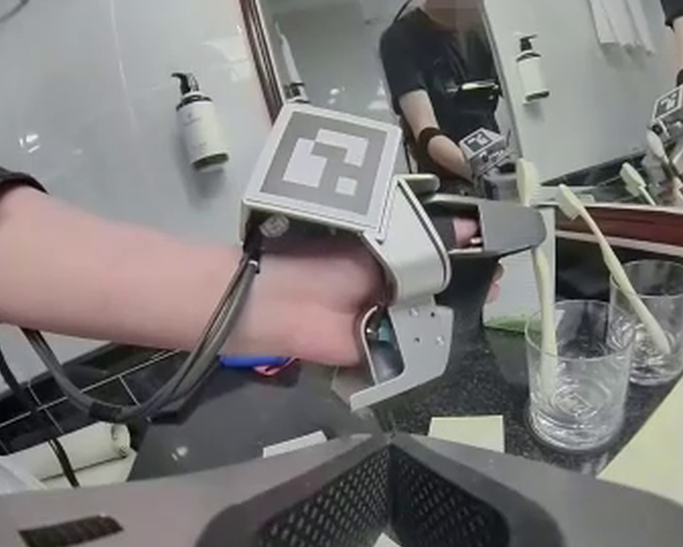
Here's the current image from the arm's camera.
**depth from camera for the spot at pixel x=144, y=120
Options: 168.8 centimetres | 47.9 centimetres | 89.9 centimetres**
47.9 centimetres

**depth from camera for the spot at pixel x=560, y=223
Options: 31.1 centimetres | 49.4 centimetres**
31.1 centimetres

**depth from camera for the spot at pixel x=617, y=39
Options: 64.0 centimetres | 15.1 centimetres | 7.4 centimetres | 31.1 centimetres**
64.0 centimetres

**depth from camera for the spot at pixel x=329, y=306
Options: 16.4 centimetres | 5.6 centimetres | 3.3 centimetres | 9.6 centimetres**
16.4 centimetres

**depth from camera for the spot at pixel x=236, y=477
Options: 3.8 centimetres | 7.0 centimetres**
7.0 centimetres

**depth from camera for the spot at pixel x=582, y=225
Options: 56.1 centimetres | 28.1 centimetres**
28.1 centimetres

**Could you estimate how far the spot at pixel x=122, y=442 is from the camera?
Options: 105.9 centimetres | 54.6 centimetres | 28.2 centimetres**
54.6 centimetres

